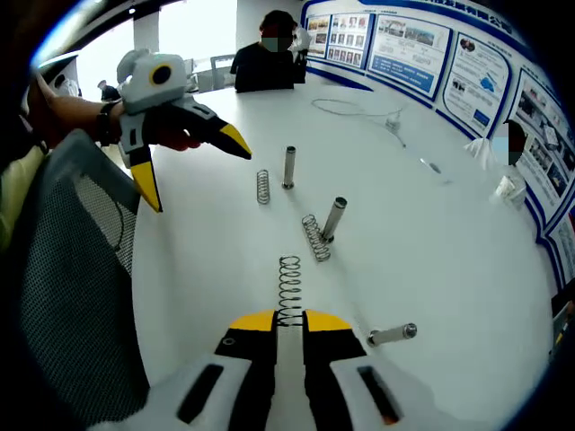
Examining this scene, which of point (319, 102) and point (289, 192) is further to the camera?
point (319, 102)

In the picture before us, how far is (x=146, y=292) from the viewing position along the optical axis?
144 mm

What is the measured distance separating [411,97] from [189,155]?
8.263 feet

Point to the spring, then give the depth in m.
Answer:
[288,285], 0.169 m

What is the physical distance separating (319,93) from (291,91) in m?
0.11

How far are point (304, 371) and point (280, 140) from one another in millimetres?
346

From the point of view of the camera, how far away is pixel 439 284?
173 millimetres

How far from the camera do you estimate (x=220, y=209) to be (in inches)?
8.56

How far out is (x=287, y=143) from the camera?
1.063 ft

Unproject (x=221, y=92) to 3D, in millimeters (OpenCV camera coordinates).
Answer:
(-265, -493, 567)

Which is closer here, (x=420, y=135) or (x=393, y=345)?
(x=393, y=345)

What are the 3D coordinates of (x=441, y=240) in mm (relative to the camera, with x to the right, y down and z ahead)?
(225, 28, 216)

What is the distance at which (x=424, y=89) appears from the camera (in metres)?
1.34

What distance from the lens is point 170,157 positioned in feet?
0.93

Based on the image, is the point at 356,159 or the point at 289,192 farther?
the point at 356,159

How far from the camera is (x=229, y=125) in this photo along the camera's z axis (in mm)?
183

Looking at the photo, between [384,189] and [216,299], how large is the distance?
0.27m

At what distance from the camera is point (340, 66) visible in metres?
2.38
